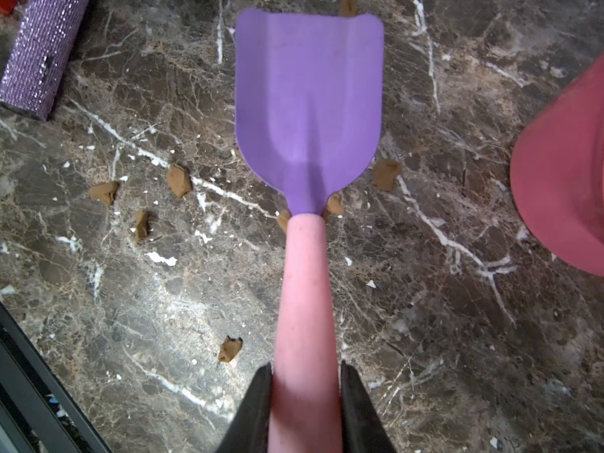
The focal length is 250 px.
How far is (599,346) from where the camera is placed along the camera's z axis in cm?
21.1

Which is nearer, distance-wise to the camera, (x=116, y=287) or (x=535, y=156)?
(x=535, y=156)

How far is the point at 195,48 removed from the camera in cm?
29.3

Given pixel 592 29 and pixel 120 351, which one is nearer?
pixel 120 351

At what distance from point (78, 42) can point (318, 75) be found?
1.161ft

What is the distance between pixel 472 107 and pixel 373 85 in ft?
0.643

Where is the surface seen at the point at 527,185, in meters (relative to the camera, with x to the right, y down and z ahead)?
(0.186, -0.032, 0.210)

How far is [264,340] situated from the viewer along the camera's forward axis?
0.227m

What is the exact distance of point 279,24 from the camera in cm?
11.8

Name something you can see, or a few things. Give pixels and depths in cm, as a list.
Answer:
- marble table (453,314): 22.2 cm
- hand trowel (308,99): 12.3 cm
- soil (177,180): 25.5 cm

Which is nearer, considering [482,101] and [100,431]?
[100,431]

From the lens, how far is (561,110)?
18.2 cm

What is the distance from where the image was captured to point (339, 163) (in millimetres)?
124

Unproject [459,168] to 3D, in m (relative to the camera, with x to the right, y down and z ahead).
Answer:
(0.152, -0.052, 0.246)

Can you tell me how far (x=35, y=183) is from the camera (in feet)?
0.894

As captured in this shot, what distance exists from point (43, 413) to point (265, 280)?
0.756 feet

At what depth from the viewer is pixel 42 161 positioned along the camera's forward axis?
0.277 metres

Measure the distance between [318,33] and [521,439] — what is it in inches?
12.16
